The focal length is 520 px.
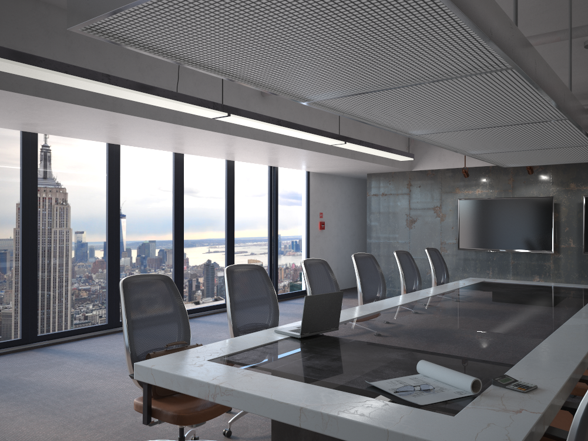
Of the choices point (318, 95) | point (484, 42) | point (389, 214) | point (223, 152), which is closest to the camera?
point (484, 42)

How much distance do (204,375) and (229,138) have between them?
431 centimetres

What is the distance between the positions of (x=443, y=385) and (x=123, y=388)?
330 cm

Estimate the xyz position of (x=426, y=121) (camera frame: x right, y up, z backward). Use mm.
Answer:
(1069, 794, -4196)

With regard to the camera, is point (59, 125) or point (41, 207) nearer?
point (59, 125)

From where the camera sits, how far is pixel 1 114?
505cm

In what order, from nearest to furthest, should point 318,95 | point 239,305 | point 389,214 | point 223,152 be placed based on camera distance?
point 318,95
point 239,305
point 223,152
point 389,214

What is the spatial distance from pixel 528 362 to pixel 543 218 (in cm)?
673

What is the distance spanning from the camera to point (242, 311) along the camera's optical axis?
13.1ft

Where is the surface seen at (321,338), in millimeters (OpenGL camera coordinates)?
(179, -767, -3380)

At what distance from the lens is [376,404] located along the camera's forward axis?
2.14 metres

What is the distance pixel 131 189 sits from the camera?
738cm

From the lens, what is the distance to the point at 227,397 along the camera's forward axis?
2.36m

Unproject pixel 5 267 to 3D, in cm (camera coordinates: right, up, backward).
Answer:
(-332, -54, -600)

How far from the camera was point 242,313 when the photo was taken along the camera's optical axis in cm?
398

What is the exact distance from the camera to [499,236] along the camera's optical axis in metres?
9.21

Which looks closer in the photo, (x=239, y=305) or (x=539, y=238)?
(x=239, y=305)

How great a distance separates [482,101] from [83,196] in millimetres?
5204

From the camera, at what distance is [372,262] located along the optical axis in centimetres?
580

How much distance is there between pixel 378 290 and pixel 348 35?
12.7ft

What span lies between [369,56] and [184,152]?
220 inches

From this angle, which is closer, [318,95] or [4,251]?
[318,95]

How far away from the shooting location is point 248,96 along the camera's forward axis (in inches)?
254
